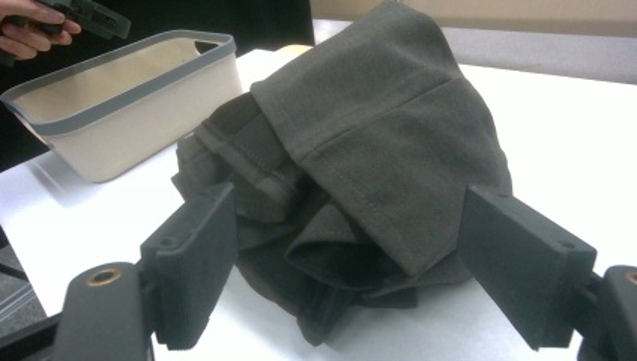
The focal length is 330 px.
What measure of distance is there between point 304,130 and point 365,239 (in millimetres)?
67

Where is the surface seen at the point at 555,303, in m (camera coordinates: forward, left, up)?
(0.063, -0.046, -0.024)

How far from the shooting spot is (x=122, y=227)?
325 mm

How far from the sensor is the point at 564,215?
26.0 cm

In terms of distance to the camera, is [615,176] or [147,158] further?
[147,158]

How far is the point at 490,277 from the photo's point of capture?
3.19 inches

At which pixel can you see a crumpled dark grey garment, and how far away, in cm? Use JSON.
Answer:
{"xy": [361, 164], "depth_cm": 16.1}

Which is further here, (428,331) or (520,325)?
(428,331)

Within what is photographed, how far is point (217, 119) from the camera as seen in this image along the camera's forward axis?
0.718 feet

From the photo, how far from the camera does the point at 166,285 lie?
0.215 feet

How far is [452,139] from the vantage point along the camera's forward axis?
6.99 inches

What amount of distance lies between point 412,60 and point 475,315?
0.17 m

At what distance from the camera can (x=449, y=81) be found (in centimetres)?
19.1

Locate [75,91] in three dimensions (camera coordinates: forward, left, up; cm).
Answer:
(45.4, 33.9, 12.5)

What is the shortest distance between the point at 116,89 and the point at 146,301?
0.53m

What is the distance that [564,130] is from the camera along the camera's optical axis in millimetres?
340

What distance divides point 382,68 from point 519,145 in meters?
0.22

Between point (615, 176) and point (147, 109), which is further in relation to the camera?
point (147, 109)
